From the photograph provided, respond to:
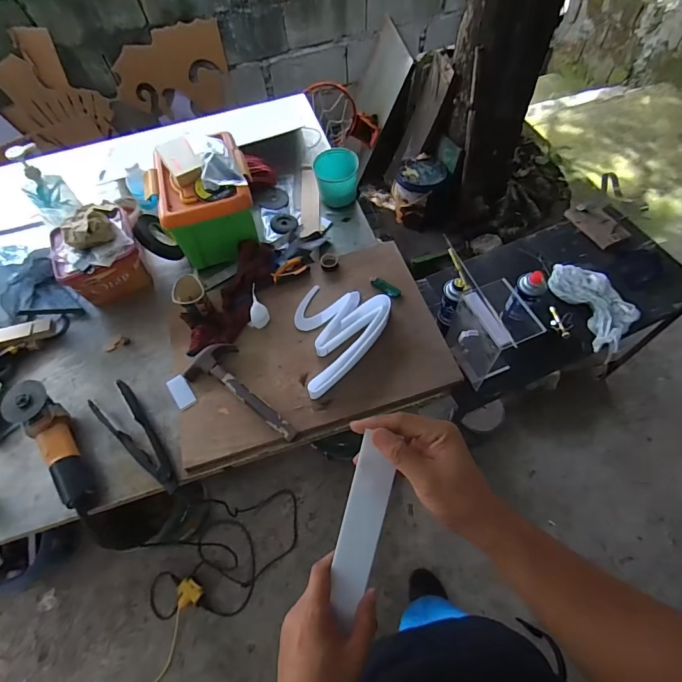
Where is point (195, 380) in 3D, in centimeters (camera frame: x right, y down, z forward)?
(-31.3, 8.6, 86.2)

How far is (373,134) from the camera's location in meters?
1.894

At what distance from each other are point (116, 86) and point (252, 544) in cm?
199.3

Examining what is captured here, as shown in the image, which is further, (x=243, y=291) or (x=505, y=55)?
(x=505, y=55)

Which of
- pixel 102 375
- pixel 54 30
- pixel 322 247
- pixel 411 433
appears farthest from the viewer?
pixel 54 30

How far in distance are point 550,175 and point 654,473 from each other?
1380 millimetres

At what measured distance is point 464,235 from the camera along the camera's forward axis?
187.6 centimetres

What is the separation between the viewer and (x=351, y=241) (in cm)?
108.2

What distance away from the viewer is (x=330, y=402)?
838 mm

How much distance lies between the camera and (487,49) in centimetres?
141.1

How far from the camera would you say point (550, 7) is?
1325 millimetres

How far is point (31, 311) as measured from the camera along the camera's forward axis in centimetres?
103.6

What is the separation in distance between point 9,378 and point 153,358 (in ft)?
1.046

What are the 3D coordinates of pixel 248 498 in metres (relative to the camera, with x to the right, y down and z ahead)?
(-0.358, 0.611, 1.555)

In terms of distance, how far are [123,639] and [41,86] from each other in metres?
2.150

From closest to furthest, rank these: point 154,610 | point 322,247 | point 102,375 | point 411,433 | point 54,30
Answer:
point 411,433, point 102,375, point 322,247, point 154,610, point 54,30

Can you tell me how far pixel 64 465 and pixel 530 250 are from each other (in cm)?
132.3

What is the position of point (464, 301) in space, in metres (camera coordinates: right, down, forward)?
(0.281, -0.091, 0.916)

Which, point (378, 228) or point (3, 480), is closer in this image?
point (3, 480)

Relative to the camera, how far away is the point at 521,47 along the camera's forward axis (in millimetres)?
1394

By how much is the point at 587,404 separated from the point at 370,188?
1375mm

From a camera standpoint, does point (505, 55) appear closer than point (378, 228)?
Yes

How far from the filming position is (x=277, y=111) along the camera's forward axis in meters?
1.319
